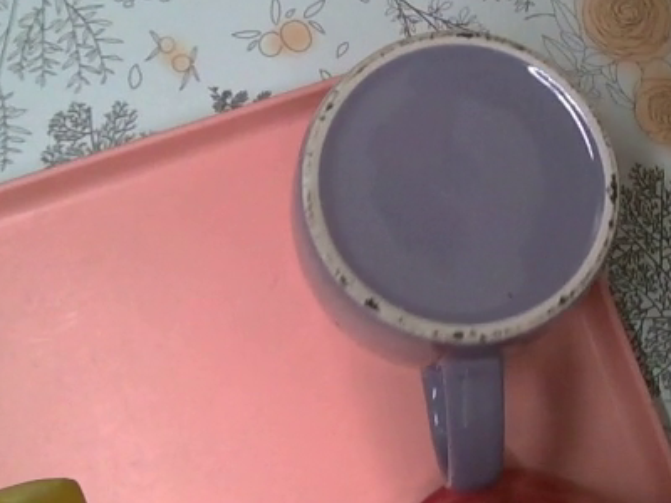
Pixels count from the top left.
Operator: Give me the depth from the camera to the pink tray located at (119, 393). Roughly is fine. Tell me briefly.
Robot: Roughly 229 millimetres.
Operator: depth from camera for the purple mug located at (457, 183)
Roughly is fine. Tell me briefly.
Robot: 148 millimetres, roughly.
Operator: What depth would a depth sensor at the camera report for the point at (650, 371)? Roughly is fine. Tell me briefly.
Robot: 224 millimetres from the camera.
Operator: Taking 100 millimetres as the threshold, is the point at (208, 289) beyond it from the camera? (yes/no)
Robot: Yes
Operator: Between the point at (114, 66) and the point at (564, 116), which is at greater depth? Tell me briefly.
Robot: The point at (114, 66) is farther.
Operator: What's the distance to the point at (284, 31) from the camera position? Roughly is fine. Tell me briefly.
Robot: 250 millimetres or so.
